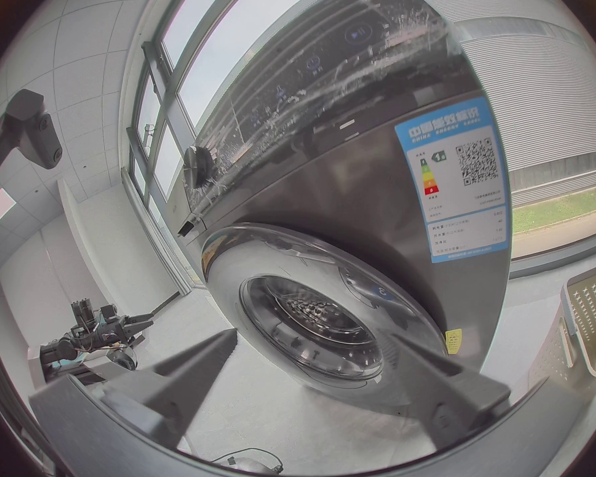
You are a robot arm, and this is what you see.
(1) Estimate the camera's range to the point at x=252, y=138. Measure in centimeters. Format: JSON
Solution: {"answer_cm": 14.5}
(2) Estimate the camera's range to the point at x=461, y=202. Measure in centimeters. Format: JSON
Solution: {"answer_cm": 8.9}
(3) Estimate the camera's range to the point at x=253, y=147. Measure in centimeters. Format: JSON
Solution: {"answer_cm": 14.8}
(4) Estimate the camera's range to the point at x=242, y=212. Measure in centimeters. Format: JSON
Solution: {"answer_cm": 21.0}
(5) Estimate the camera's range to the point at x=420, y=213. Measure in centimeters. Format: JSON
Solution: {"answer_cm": 10.9}
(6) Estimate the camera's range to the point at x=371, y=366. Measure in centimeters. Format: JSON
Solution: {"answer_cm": 28.2}
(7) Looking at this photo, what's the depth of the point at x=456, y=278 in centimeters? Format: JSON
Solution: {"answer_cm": 11.3}
